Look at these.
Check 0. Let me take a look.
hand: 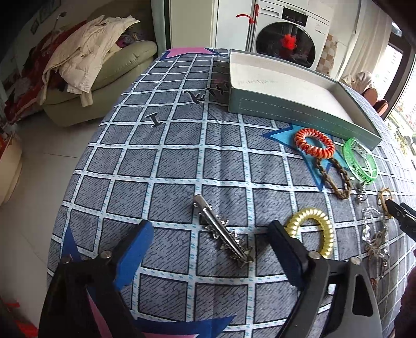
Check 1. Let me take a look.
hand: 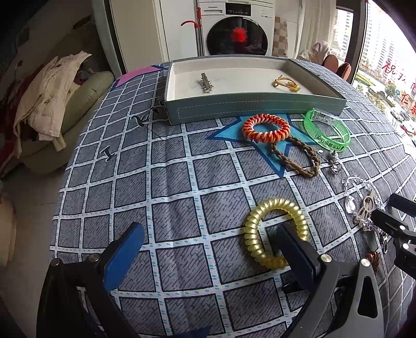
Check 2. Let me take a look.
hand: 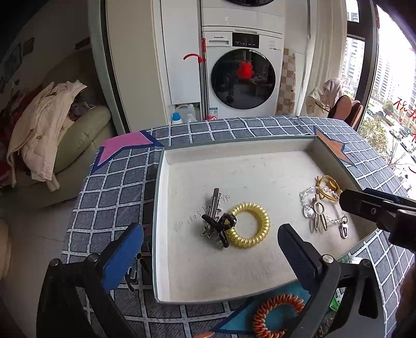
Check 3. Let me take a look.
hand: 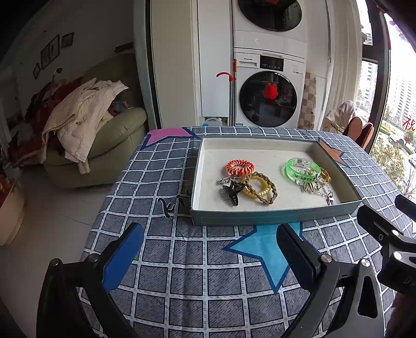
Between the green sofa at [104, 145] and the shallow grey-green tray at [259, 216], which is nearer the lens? the shallow grey-green tray
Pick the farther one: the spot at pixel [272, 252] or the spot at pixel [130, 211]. the spot at pixel [130, 211]
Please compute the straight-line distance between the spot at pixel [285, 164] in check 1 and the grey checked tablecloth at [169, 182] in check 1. 11.3 centimeters
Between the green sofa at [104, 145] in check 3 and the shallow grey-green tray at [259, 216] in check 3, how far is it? 89.9 centimeters
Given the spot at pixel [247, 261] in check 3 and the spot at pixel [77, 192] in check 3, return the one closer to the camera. the spot at pixel [247, 261] in check 3
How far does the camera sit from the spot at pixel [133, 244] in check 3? 8.5 centimeters
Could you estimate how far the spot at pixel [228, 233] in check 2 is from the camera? 16.9 centimeters
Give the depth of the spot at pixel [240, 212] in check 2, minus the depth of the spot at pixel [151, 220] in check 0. 7.2 centimeters
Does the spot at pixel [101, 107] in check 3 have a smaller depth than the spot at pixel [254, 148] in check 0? no
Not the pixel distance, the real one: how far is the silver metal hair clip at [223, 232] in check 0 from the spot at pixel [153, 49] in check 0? 111.5 centimeters
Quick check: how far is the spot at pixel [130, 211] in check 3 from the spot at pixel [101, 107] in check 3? 89.4 centimeters
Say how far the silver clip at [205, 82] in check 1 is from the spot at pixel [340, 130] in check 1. 22.9 centimeters
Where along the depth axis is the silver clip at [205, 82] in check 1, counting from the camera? 23.6 centimeters
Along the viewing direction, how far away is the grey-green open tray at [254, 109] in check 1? 18.5 centimeters
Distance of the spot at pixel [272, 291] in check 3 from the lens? 13.7 centimeters
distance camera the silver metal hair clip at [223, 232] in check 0 10.9 centimeters
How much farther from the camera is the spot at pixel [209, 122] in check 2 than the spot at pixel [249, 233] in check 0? 23.7 centimeters
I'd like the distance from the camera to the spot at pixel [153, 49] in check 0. 72.9 centimeters
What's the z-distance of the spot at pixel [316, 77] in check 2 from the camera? 82.0 centimeters
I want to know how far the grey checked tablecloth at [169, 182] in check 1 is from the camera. 14.2 centimeters
